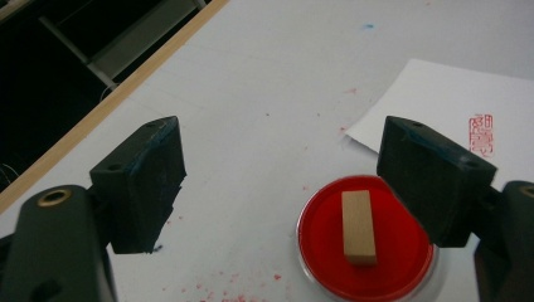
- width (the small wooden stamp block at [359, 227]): 0.014 m
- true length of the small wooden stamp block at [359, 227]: 0.037 m
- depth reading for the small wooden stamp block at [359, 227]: 0.140 m
